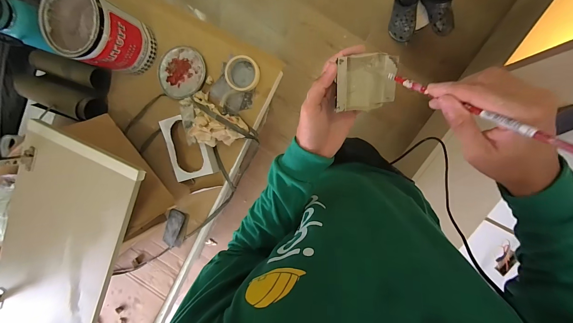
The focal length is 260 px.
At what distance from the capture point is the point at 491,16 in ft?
3.83

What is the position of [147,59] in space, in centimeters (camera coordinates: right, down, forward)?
(-40.9, -30.0, 76.1)

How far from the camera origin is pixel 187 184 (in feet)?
2.56

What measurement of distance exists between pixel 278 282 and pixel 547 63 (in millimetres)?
811

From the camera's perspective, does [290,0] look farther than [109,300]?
Yes

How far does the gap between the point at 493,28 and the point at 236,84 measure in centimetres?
123.7

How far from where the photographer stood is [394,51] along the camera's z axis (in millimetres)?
1413

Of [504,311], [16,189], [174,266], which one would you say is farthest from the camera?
[174,266]

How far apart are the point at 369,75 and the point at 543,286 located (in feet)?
1.14

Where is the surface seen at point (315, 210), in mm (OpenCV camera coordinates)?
(45, 76, 400)

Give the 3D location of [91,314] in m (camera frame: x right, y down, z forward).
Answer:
(-0.484, 0.379, 0.641)

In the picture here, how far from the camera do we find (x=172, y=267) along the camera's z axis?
0.84 m

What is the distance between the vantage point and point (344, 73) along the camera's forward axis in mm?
328

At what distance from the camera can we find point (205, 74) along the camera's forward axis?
0.75 metres

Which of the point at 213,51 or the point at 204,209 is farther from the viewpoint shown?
the point at 204,209

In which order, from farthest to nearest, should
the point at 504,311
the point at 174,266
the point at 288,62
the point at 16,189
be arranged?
the point at 288,62, the point at 174,266, the point at 16,189, the point at 504,311

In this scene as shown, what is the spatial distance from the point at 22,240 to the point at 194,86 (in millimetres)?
591

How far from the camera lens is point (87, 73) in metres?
0.76

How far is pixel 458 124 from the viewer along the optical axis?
25.5cm

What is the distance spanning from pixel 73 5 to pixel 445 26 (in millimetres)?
1318

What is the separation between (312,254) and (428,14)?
4.174ft

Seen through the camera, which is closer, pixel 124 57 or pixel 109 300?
pixel 124 57

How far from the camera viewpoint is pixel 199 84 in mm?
744
